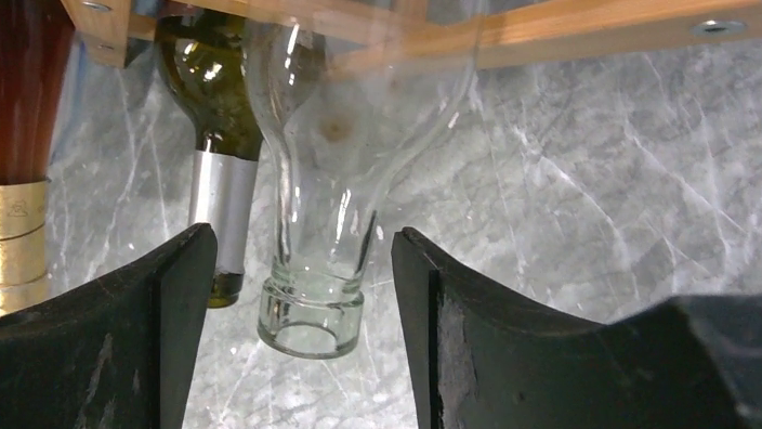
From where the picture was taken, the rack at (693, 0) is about seventy-seven millimetres away.
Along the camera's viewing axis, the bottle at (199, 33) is one hundred eighty-nine millimetres out.
